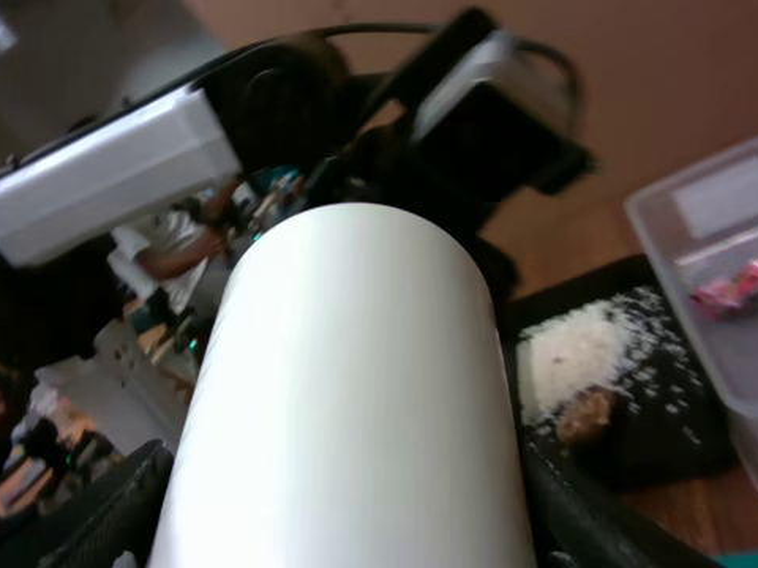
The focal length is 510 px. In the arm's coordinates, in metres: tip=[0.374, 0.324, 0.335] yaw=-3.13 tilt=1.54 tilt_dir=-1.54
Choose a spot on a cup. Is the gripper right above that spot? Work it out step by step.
Cup: pixel (357, 363)
Spot straight below the gripper: (343, 469)
Offset right in the image: about 0.016 m
Offset up in the image: about -0.001 m
Image right, in the arm's axes = (cos(yaw), sin(yaw)) = (cos(-3.13), sin(-3.13)) = (-1.000, -0.012)
Image up, in the arm's axes = (-sin(yaw), cos(yaw)) = (0.012, -1.000)
Move = offset right * image right + offset up * image up = 0.016 * (-1.000, -0.012) + (-0.001) * (0.012, -1.000) = (-0.016, 0.001) m
New position = tip + move = (0.374, 0.324) + (-0.016, 0.001) = (0.358, 0.325) m
Distance to move = sqrt((-0.016)^2 + 0.001^2) = 0.016 m
Lined up (within 0.02 m)? 0.016 < 0.02, so yes
